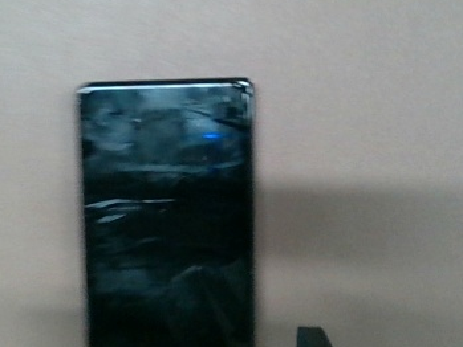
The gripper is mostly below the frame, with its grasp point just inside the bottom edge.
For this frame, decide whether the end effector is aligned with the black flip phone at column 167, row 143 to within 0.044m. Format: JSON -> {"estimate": false}
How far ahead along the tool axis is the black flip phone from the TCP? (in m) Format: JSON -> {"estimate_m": 0.052}
